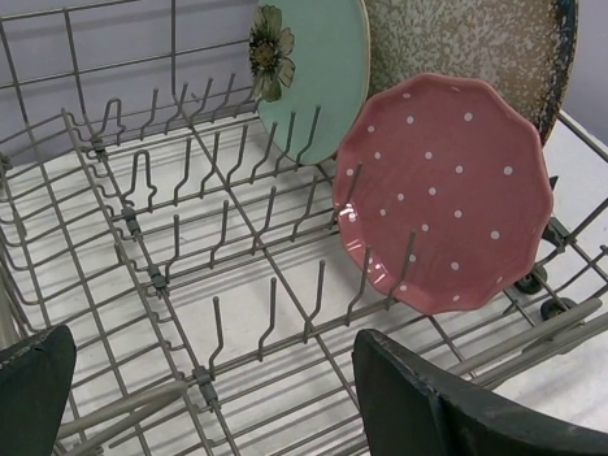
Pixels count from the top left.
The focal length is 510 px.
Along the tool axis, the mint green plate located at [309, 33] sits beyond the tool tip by forty-three centimetres.
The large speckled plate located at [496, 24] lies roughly thirty-eight centimetres from the fingertips.
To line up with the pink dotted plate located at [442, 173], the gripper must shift right.
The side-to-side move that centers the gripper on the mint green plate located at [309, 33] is eight centimetres right.
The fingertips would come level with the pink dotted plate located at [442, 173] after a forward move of twenty-five centimetres.
